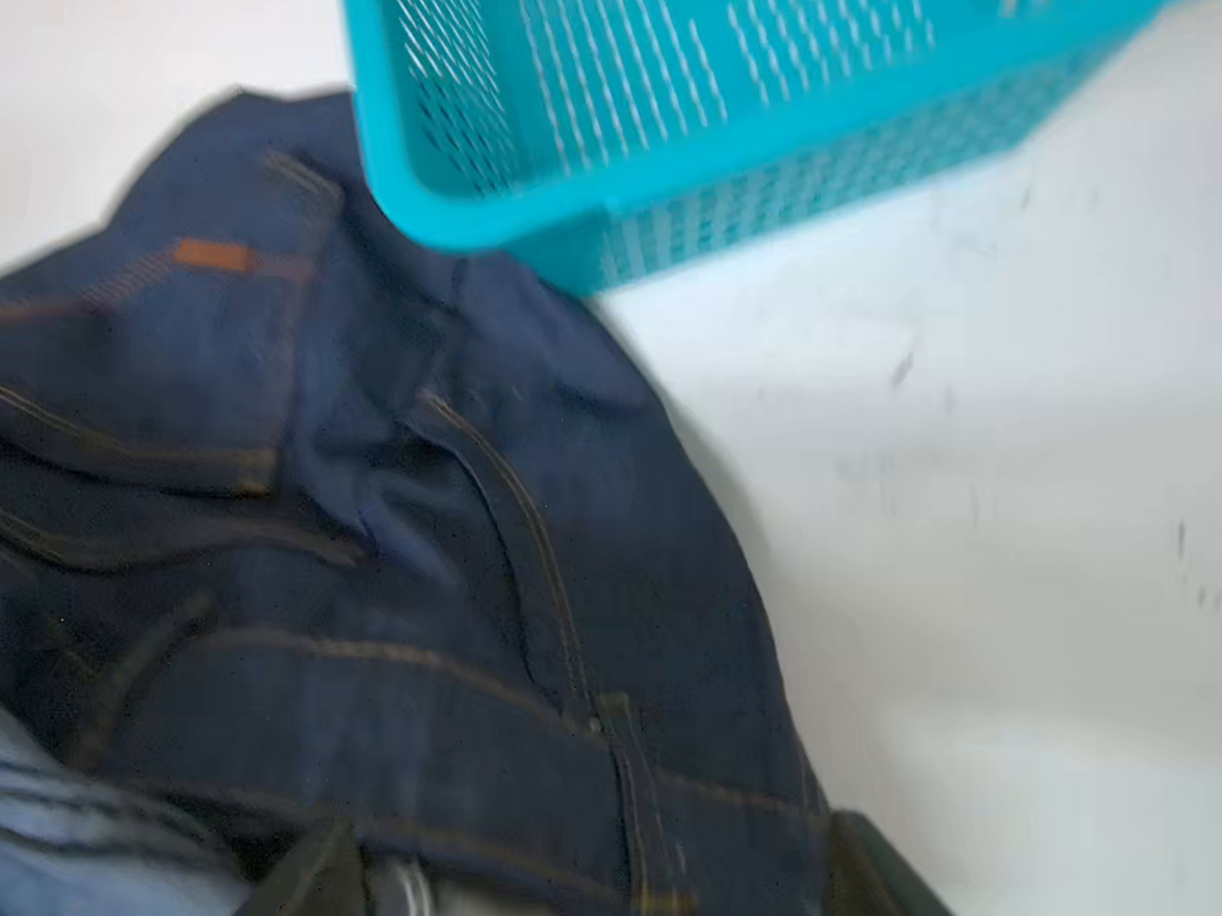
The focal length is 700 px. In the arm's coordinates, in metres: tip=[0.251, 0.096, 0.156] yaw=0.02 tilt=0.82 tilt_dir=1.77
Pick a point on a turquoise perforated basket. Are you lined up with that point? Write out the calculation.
Turquoise perforated basket: pixel (671, 48)
Spot straight below the gripper: (650, 782)
Offset right in the image ~ 0.019 m
Offset up in the image ~ 0.285 m
Image right, in the arm's axes = (cos(yaw), sin(yaw)) = (cos(0.02), sin(0.02)) = (1.000, 0.020)
Image up, in the arm's axes = (-sin(yaw), cos(yaw)) = (-0.020, 1.000)
Move = offset right * image right + offset up * image up = 0.019 * (1.000, 0.020) + 0.285 * (-0.020, 1.000) = (0.013, 0.285) m
New position = tip + move = (0.251, 0.096) + (0.013, 0.285) = (0.264, 0.381) m
Length of the move = sqrt(0.013**2 + 0.285**2) = 0.285 m
Lined up (within 0.02 m)? 0.285 >= 0.02, so no
